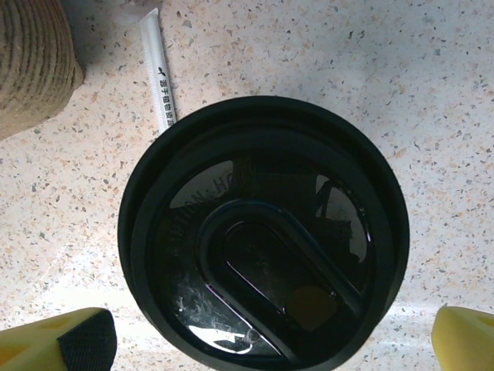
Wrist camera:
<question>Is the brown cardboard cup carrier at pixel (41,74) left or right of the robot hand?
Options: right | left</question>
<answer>left</answer>
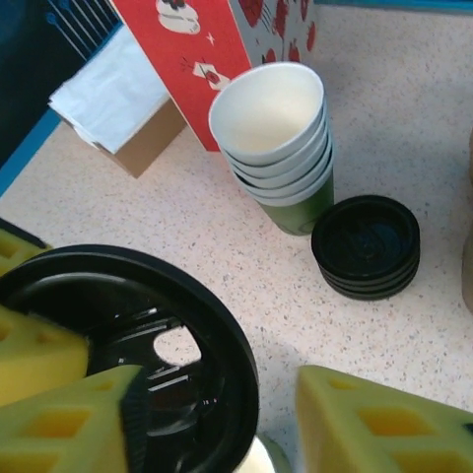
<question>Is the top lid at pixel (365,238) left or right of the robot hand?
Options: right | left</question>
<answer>right</answer>
